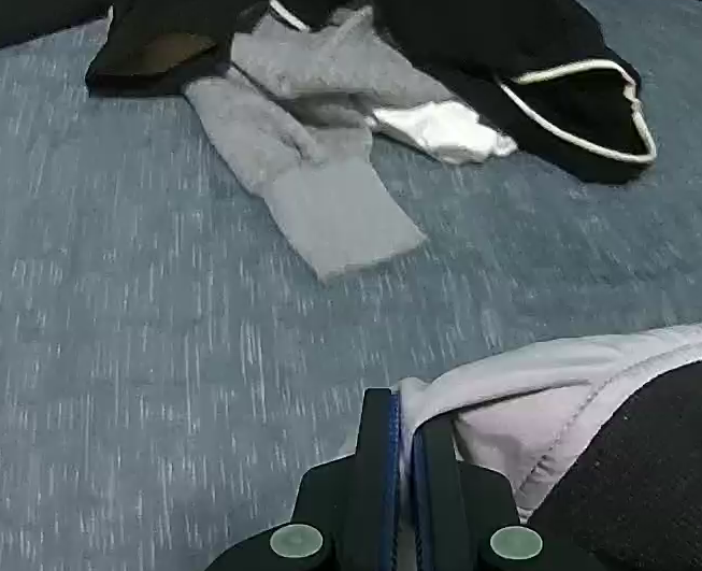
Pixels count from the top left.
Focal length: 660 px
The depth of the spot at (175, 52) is 41cm.
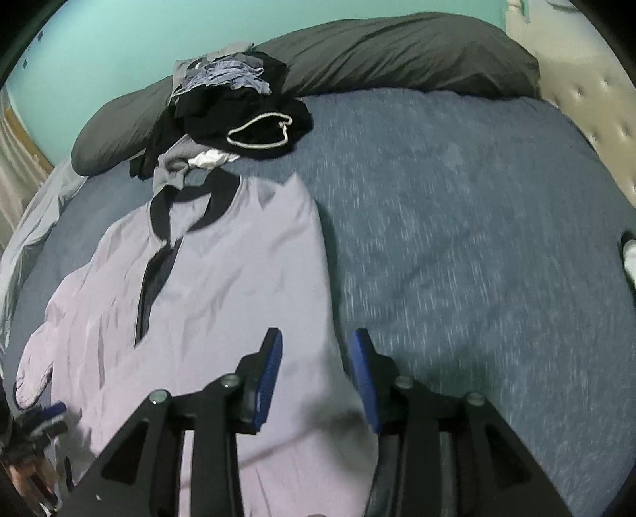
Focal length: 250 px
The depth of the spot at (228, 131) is 39cm.
